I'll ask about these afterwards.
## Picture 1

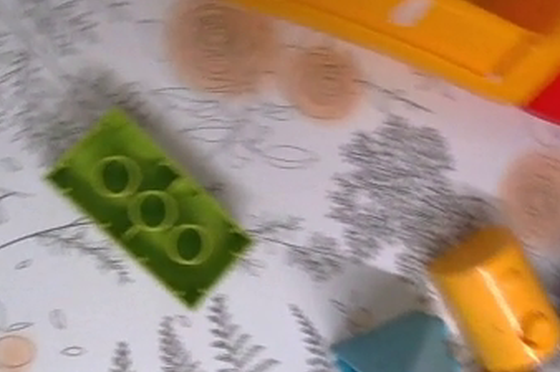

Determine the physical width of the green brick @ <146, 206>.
3.0 cm
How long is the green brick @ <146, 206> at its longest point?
6.3 cm
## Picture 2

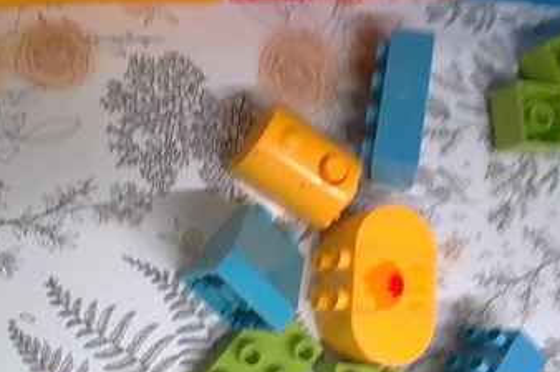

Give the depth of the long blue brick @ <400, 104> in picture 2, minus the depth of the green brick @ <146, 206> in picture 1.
6.6 cm
